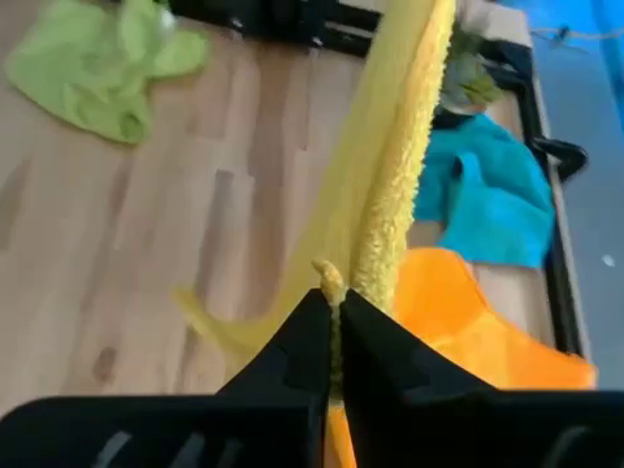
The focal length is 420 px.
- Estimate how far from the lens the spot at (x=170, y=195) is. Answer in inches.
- 17.7in or so.
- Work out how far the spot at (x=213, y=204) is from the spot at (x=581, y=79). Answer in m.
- Looks like 2.337m.
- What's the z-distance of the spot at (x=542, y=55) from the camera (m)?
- Around 2.140m.
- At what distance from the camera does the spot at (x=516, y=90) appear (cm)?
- It's roughly 63.5cm from the lens.
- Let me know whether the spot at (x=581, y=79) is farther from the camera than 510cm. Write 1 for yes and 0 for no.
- 0
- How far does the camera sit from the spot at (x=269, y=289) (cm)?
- It's 43.5cm away.
